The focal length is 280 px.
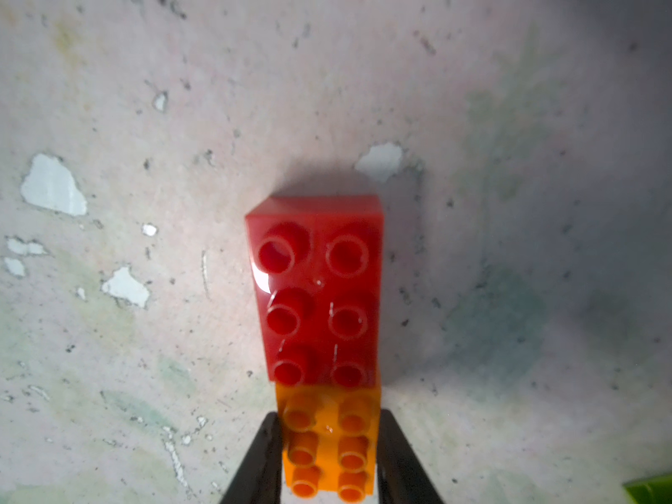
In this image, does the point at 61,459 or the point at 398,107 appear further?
the point at 61,459

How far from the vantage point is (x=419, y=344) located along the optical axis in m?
0.098

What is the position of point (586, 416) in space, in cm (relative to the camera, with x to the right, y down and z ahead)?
(8.9, 5.5, 10.4)

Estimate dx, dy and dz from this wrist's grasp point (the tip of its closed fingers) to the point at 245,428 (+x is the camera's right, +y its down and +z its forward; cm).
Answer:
(-3.5, 1.8, 2.5)

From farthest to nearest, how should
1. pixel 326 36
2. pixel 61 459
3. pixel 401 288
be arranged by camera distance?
pixel 61 459 → pixel 401 288 → pixel 326 36

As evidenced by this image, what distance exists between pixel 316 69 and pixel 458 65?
3.4cm

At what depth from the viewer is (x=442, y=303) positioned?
0.092 metres

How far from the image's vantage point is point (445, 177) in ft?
0.258

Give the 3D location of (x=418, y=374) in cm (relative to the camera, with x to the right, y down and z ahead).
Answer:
(2.9, 4.1, 10.2)

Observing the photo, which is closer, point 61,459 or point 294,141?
point 294,141

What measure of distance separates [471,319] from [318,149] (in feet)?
0.225

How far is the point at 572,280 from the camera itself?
0.087 m

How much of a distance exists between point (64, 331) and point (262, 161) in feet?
0.347

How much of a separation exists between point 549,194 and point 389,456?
7.7cm

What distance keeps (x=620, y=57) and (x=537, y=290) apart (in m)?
0.055

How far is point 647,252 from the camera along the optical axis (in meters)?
0.083

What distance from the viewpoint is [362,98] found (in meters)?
0.073

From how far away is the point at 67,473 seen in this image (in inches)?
5.60

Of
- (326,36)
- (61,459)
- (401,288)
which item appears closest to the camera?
(326,36)

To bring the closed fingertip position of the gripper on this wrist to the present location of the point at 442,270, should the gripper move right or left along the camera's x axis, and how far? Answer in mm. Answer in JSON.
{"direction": "right", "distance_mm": 36}

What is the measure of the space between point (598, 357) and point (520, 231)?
0.169ft

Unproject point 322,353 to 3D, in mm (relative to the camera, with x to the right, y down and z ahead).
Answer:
(-4, 26, 77)

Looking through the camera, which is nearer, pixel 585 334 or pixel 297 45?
pixel 297 45

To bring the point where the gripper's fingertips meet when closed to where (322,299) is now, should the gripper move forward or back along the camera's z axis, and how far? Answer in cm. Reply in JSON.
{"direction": "back", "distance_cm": 2.3}

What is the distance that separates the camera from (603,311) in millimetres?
90

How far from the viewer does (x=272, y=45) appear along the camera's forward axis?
0.230 feet

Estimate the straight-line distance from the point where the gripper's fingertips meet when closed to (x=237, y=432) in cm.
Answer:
5.2
